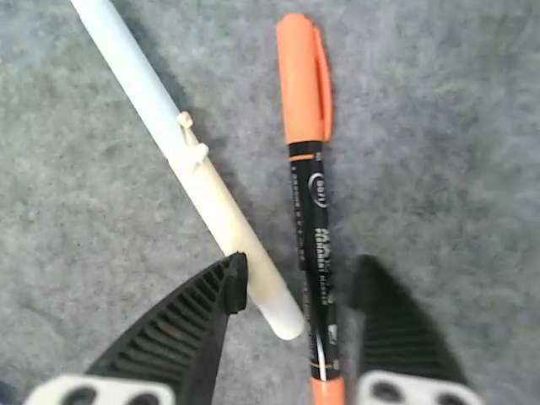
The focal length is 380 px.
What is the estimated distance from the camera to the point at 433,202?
12.7cm

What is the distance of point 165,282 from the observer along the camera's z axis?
0.442 ft

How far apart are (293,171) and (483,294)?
0.243 feet

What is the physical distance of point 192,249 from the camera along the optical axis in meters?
0.134

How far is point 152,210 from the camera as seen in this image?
0.135m

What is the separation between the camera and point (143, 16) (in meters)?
0.136

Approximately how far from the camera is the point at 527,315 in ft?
0.408

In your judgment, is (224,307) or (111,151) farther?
(111,151)

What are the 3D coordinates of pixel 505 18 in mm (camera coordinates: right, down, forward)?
(75, -61, 125)

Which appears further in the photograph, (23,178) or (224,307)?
(23,178)

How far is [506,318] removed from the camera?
0.125 metres

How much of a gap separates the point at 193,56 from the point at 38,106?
6.0 cm

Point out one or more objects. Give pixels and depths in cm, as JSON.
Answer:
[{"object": "white pen", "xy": [181, 148], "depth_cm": 12.5}, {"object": "orange marker", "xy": [308, 169], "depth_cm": 12.1}]

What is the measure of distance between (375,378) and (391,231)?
0.061 meters

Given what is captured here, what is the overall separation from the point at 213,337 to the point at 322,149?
7.0 centimetres

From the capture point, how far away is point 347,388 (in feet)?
0.425

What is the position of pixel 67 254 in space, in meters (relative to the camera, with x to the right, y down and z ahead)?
(-0.076, 0.018, 0.138)
